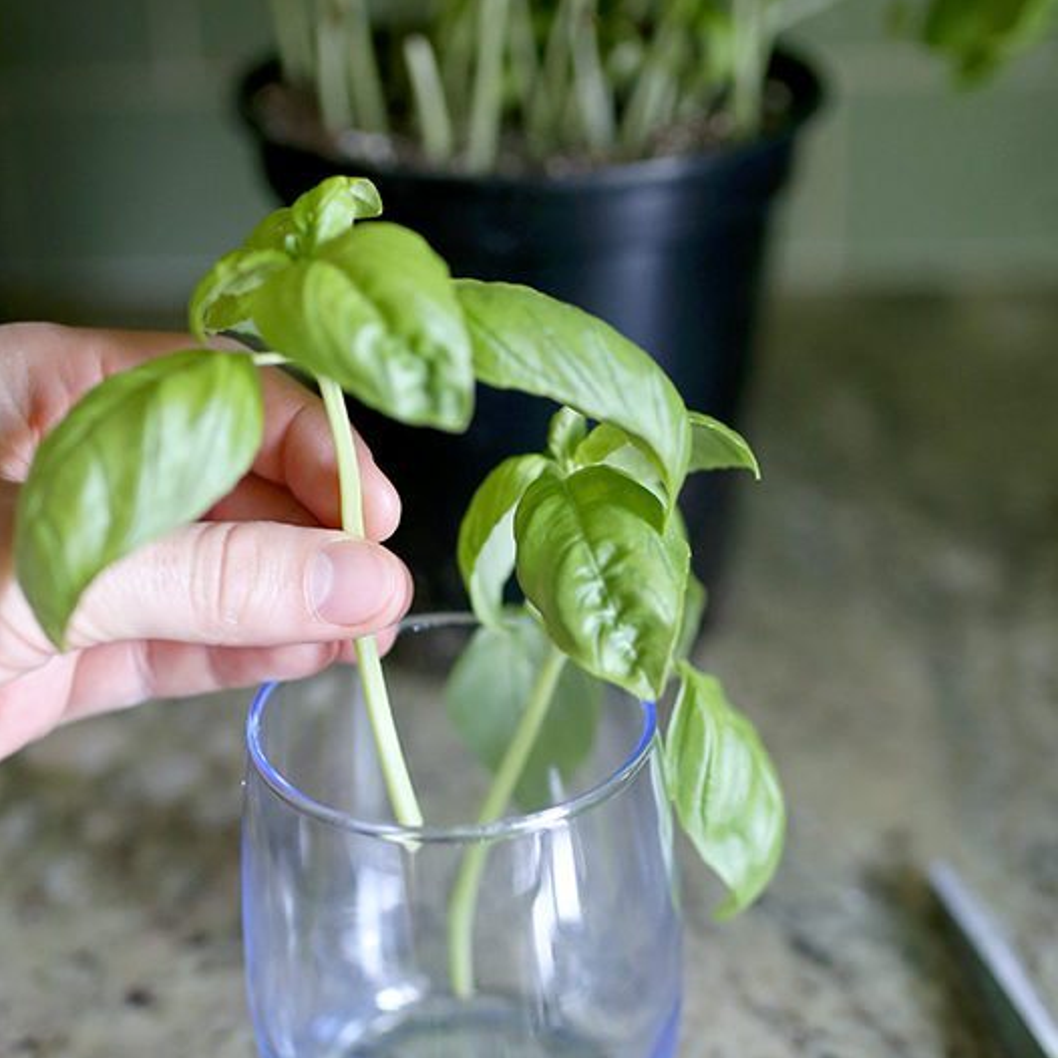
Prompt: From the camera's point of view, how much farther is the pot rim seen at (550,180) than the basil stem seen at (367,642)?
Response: 0.111 m.

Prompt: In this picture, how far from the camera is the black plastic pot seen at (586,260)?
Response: 0.754 m.

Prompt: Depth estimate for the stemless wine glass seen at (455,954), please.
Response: 0.683 m.

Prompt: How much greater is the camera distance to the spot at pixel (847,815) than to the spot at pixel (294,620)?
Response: 0.182 m.

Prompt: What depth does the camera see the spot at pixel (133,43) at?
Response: 1.022 m.

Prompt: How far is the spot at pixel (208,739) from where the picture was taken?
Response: 0.837 m.

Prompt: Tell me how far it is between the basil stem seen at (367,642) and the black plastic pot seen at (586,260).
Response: 0.168 m.

